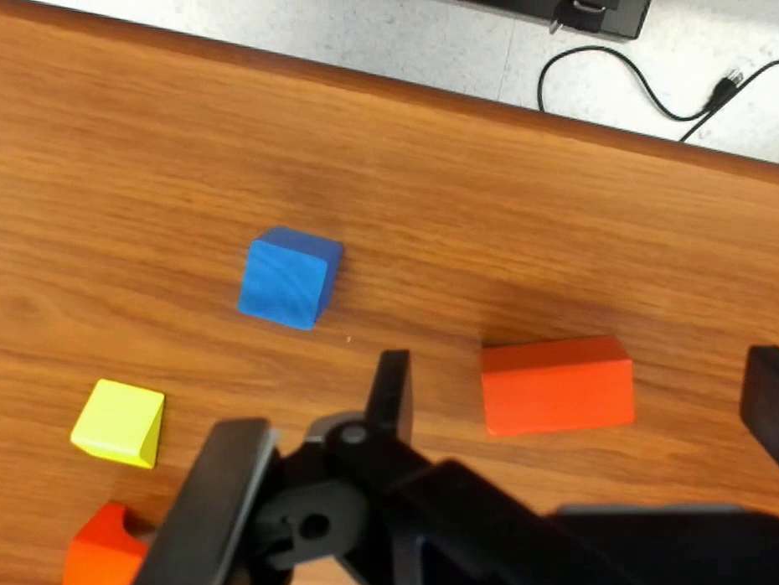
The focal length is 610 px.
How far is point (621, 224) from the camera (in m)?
0.25
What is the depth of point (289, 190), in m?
0.25
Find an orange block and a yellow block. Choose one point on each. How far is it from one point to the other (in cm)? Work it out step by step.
Orange block: pixel (105, 551), depth ≈ 26.9 cm
Yellow block: pixel (117, 428), depth ≈ 26.6 cm
Offset across the image ≈ 5.5 cm
Depth offset = 26.9 - 26.6 = 0.3 cm
Distance = √(offset across the image² + depth offset²) = √(5.5² + 0.3²) = 5.5 cm
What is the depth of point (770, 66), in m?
0.88
